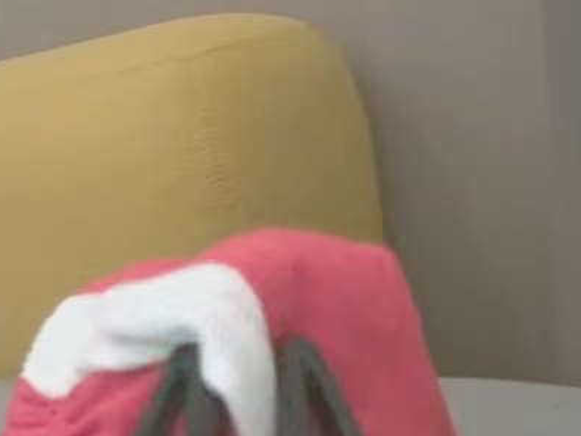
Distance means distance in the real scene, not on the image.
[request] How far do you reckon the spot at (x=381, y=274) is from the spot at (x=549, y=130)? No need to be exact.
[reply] About 0.71 m.
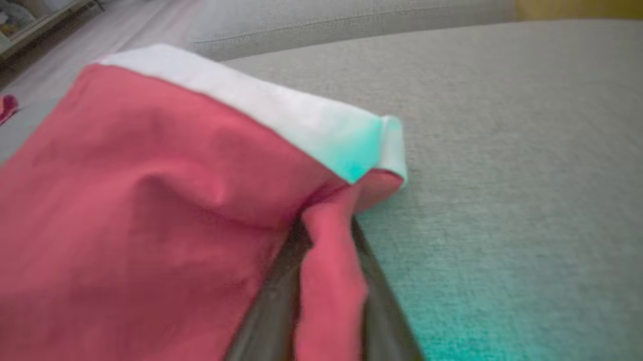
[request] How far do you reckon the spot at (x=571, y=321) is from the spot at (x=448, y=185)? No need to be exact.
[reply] About 0.06 m.
